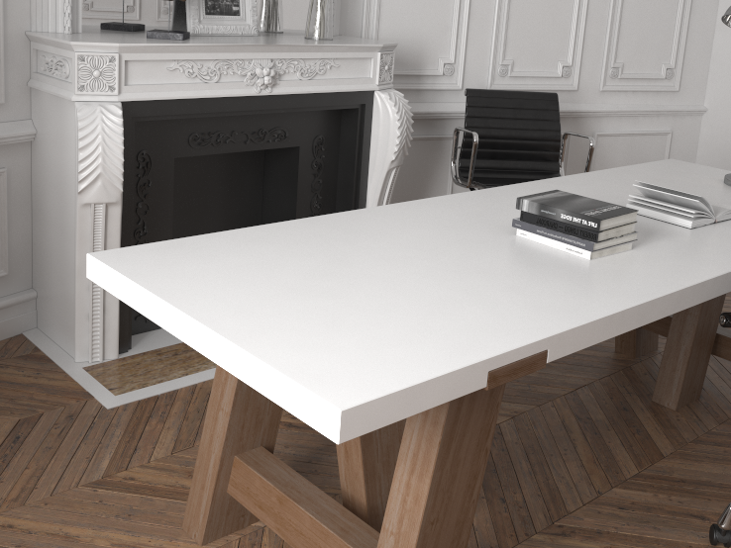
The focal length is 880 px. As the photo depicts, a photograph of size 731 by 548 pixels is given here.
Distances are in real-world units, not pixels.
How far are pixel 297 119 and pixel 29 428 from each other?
5.33 ft

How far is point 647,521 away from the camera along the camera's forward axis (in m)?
2.52

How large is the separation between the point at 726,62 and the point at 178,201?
3.38 meters

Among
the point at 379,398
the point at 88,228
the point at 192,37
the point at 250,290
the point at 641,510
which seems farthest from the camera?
the point at 192,37

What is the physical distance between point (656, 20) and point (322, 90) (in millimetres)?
2390

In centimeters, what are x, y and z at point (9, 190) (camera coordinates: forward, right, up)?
(320, -131, 31)

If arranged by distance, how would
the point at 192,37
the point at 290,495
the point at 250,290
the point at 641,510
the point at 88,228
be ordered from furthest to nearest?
1. the point at 192,37
2. the point at 88,228
3. the point at 641,510
4. the point at 290,495
5. the point at 250,290

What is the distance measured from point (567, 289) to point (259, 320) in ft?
2.39

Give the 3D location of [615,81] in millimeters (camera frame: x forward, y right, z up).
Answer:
(4886, 1419, 1088)

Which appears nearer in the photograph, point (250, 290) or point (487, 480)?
point (250, 290)

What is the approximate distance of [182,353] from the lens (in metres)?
3.31

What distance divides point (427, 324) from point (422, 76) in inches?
110

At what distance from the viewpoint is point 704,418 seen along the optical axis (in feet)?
10.3

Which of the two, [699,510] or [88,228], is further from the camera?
[88,228]

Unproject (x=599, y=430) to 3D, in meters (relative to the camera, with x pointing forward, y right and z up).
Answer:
(2.99, 0.77, -0.51)

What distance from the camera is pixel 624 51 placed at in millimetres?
4847

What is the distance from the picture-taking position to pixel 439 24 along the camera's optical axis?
427cm

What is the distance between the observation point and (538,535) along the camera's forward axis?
95.5 inches

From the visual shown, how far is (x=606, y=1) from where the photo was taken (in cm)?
468

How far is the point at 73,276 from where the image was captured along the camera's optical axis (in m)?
3.10

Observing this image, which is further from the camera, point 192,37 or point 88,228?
point 192,37

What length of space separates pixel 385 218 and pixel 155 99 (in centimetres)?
107

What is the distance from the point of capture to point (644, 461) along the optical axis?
2825 mm
